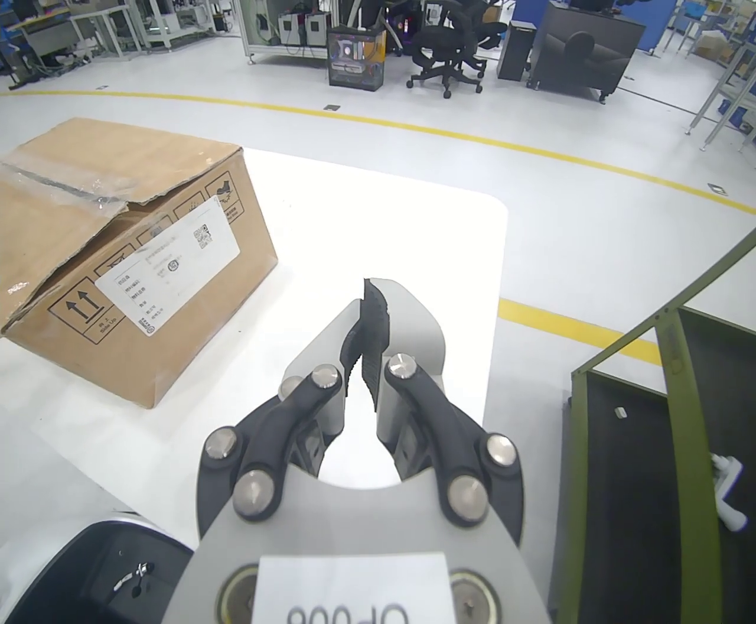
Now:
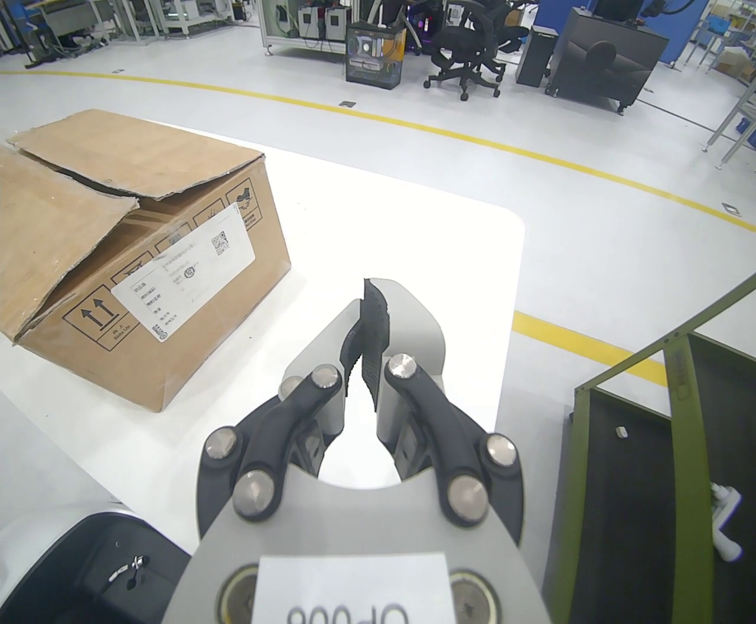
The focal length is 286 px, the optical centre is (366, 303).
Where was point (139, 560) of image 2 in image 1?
[143, 567]
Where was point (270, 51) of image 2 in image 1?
[253, 60]
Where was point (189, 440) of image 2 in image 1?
[181, 435]
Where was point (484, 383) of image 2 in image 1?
[473, 362]
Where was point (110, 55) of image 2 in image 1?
[93, 72]
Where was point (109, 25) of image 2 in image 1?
[91, 42]
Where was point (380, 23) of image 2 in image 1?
[360, 27]
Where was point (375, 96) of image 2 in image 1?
[359, 98]
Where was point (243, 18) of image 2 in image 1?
[224, 28]
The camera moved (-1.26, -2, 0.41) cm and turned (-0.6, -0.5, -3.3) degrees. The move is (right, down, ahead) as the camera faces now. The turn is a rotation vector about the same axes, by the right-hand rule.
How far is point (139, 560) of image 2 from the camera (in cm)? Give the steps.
Same point in image 1: (143, 567)
Lens distortion: too large to triangulate
Depth ≈ 49.0 cm
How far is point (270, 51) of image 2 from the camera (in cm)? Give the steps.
Same point in image 1: (253, 60)
Lens distortion: too large to triangulate
Depth ≈ 305.5 cm
